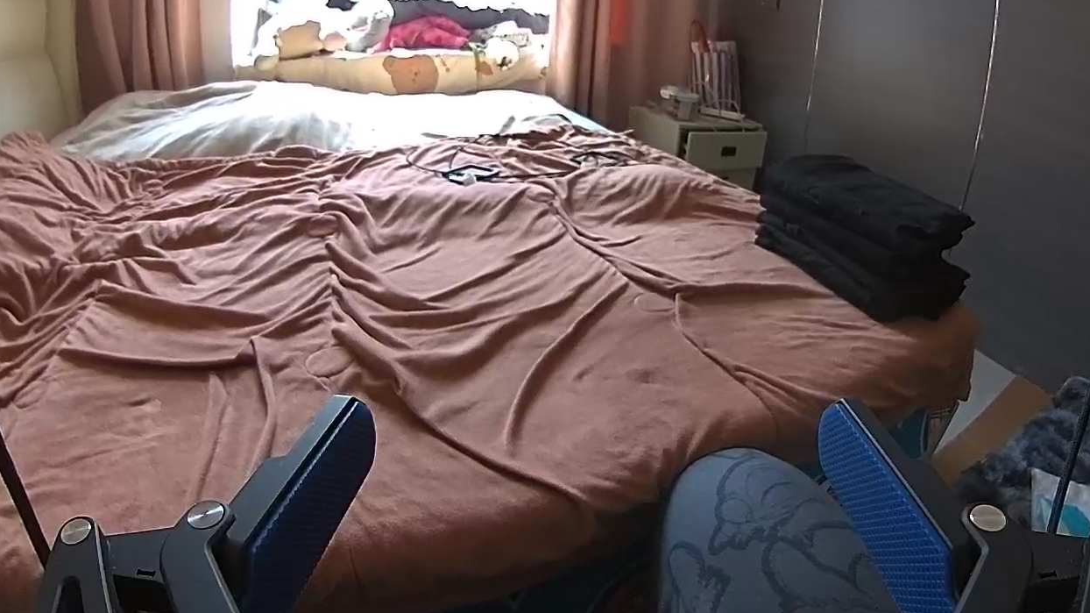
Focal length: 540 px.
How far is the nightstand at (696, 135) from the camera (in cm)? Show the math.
Real size ≈ 53.9 cm
Opposite edges: (630, 112), (762, 159)
Apparent size = √((762 − 630)² + (159 − 112)²) = 140 px
Distance = focal length × real size ÷ apparent size = 540 × 53.9 ÷ 140 = 207.9 cm
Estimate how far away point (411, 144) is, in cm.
121.9
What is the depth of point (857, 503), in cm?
9.6
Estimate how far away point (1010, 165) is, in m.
1.145
